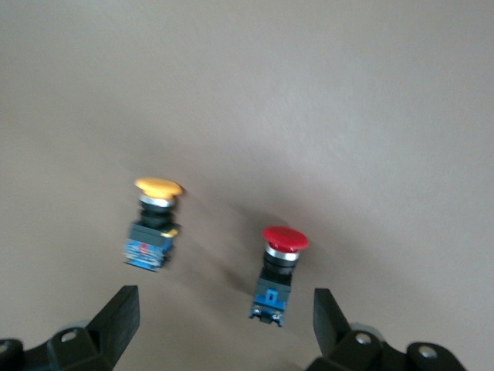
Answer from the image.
How far must the arm move sideways so the gripper is aligned with the button? Use centimetres.
=> Right: 3.6 centimeters.
How far must the arm move sideways so the gripper is aligned with the orange-yellow cap? Use centimetres.
=> Left: 6.8 centimeters.
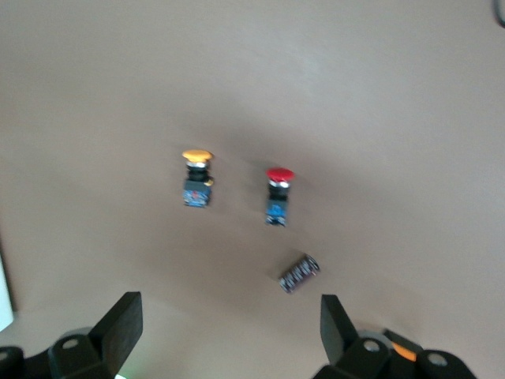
How far must the arm move sideways so the gripper is aligned with the button located at (278,193)? Use centimetres.
=> Right: 4.8 centimeters.
